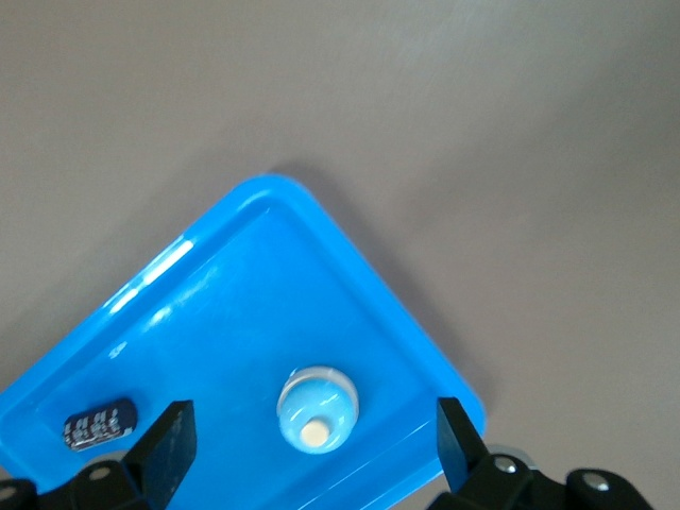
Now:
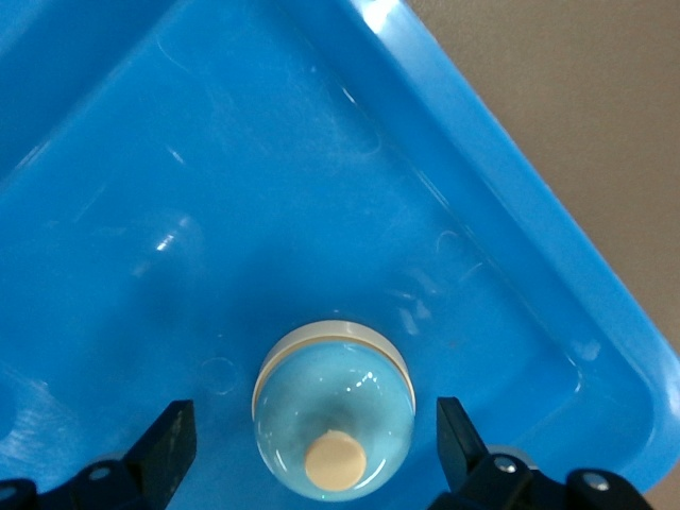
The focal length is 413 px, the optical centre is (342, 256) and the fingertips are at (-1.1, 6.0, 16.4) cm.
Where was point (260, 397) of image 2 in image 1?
[283, 403]
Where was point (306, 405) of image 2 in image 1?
[304, 407]
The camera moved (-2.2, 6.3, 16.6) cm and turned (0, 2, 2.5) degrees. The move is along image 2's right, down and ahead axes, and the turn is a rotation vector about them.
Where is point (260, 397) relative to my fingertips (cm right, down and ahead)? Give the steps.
Same point in image 1: (283, 403)
Lens distortion: small, but the parallax is too slight for a reliable depth
Estimated depth ≈ 14.7 cm
Right of the camera = (x - centre x) · depth / focal length = (260 - 342) · 14.7 / 413 = -2.9 cm
Down from the camera = (y - centre y) · depth / focal length = (397 - 256) · 14.7 / 413 = 5.0 cm
Offset = (right, down, depth) - fingertips = (-2.9, 5.0, 14.7) - (-1.1, 6.0, 16.4) = (-1.8, -1.0, -1.7) cm
If I closed now, would that point be between the fingertips? maybe
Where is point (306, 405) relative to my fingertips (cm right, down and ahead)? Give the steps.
Same point in image 1: (304, 407)
Lens distortion: small
With the camera's turn undone = (304, 407) rotated by (0, -2, -2.5) degrees = (296, 409)
Parallax in x = 296 - 306 = -10 px
Pixels from centre = 296 - 342 = -46 px
Depth = (focal length · move right - pixels from centre · move ahead) / parallax = (413 · (-2.2) - (-46) · 16.6) / (-10) = (-908.6 - (-763.6)) / (-10) = -145 / (-10) = 14.5 cm
Right of the camera = (x - centre x) · depth / focal length = (306 - 342) · 14.5 / 413 = -1.3 cm
Down from the camera = (y - centre y) · depth / focal length = (405 - 256) · 14.5 / 413 = 5.2 cm
Offset = (right, down, depth) - fingertips = (-1.3, 5.2, 14.5) - (-1.1, 6.0, 16.4) = (-0.2, -0.8, -1.9) cm
If I closed now, would that point be between the fingertips? yes
